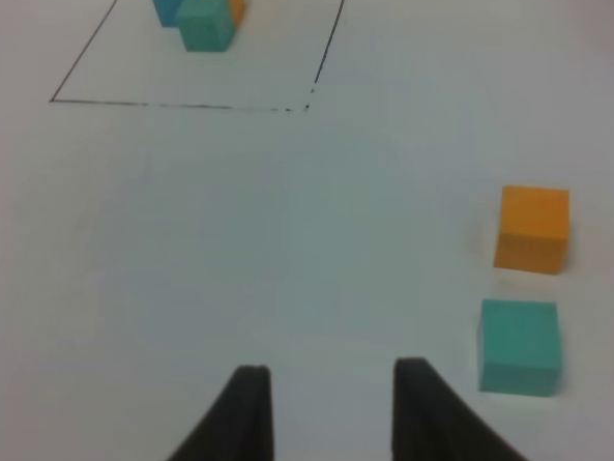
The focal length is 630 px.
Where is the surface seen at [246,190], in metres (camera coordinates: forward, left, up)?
(0.486, 0.046, 0.031)

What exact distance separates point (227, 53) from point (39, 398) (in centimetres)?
35.3

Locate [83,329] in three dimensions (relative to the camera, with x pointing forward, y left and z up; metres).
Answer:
(0.420, 0.148, -0.066)

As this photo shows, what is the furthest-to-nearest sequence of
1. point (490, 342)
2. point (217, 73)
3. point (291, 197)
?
point (217, 73)
point (291, 197)
point (490, 342)

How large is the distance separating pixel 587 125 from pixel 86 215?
0.391 meters

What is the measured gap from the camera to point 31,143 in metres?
0.548

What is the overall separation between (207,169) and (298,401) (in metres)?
0.213

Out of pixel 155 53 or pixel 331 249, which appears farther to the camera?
pixel 155 53

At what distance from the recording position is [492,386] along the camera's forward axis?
36.0cm

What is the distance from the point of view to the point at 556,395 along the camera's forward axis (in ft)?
1.178

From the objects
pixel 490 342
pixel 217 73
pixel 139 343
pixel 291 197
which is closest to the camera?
pixel 490 342

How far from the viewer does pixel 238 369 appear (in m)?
0.387

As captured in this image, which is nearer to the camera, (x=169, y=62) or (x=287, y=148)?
(x=287, y=148)

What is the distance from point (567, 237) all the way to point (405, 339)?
115mm

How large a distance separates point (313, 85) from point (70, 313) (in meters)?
0.278

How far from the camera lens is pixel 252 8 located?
0.642m

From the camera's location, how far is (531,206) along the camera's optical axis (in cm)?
39.9

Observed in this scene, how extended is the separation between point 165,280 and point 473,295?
8.21 inches

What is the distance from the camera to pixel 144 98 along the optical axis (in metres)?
0.571

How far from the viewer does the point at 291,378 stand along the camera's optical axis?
1.253 ft

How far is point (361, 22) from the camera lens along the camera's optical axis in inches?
23.94

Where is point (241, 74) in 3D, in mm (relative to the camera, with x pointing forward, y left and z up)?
(578, 60, 143)

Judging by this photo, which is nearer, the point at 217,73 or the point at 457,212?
the point at 457,212
